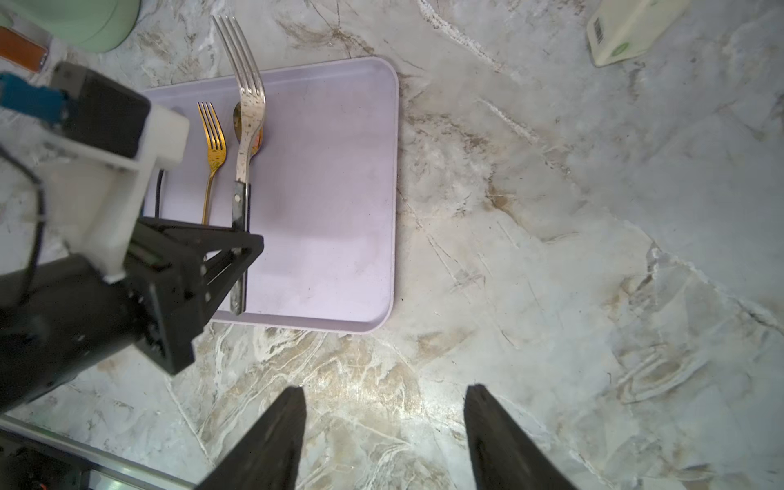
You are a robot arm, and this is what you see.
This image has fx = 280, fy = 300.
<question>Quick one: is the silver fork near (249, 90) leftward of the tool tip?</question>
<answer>Yes</answer>
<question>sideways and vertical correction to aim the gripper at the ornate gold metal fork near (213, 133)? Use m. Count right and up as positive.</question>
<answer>(-0.209, 0.051)</answer>
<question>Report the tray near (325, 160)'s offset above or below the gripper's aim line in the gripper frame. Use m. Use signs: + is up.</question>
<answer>0.028</answer>
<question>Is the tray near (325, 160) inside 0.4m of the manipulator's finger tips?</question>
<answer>Yes</answer>
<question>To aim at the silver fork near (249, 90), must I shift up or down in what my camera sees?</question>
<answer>up</answer>
